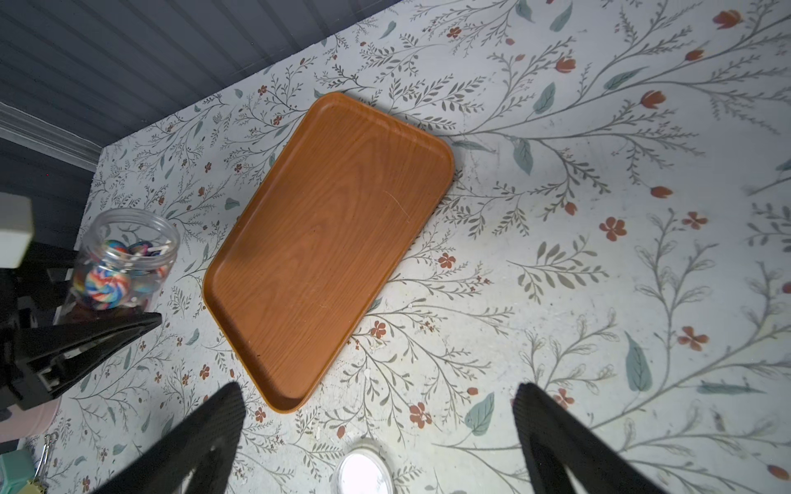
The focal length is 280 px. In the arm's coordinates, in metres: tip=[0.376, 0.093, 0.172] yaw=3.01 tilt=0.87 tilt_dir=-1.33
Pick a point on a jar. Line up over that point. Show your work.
Jar: pixel (125, 261)
Going straight down, the gripper lands at: (457, 368)
Gap right in the image ≈ -0.203 m
Gap up in the image ≈ 0.067 m
Image right, in the arm's axes = (cos(yaw), sin(yaw)) = (cos(3.01), sin(3.01)) = (-0.991, 0.131)
Image up, in the arm's axes = (-sin(yaw), cos(yaw)) = (-0.131, -0.991)
Move = gap right * image right + gap up * image up = -0.203 * (-0.991, 0.131) + 0.067 * (-0.131, -0.991) = (0.192, -0.093) m
Target = tip + move = (0.376, 0.093) + (0.192, -0.093) = (0.568, 0.000) m
Length of the move = sqrt(0.192^2 + (-0.093)^2) = 0.213 m
Lined up already (within 0.02 m)? 0.213 >= 0.02, so no
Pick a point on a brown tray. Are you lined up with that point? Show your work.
Brown tray: pixel (350, 192)
Going straight down, the gripper lands at: (457, 368)
Gap right in the image ≈ -0.106 m
Gap up in the image ≈ 0.170 m
Image right, in the arm's axes = (cos(yaw), sin(yaw)) = (cos(3.01), sin(3.01)) = (-0.991, 0.131)
Image up, in the arm's axes = (-sin(yaw), cos(yaw)) = (-0.131, -0.991)
Move = gap right * image right + gap up * image up = -0.106 * (-0.991, 0.131) + 0.170 * (-0.131, -0.991) = (0.083, -0.182) m
Target = tip + move = (0.376, 0.093) + (0.083, -0.182) = (0.459, -0.089) m
Length of the move = sqrt(0.083^2 + (-0.182)^2) = 0.200 m
Lined up (within 0.02 m)? 0.200 >= 0.02, so no
